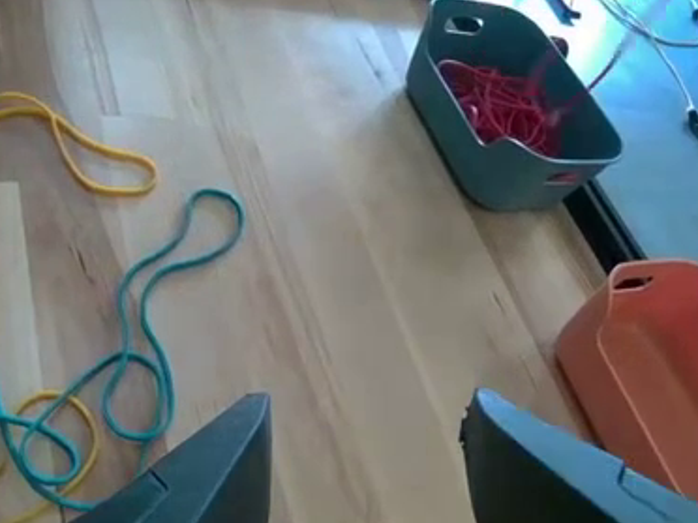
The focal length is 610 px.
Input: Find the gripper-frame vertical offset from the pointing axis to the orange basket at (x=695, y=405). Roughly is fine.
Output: 0.13 m down
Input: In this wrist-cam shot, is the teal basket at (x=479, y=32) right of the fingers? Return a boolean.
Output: true
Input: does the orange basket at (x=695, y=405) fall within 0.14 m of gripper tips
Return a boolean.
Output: false
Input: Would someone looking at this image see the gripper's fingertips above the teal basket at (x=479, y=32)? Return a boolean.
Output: false
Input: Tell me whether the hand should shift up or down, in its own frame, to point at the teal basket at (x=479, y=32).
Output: up
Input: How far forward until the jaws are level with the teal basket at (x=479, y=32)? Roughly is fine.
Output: approx. 0.40 m
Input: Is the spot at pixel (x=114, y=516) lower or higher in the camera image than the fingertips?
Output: lower
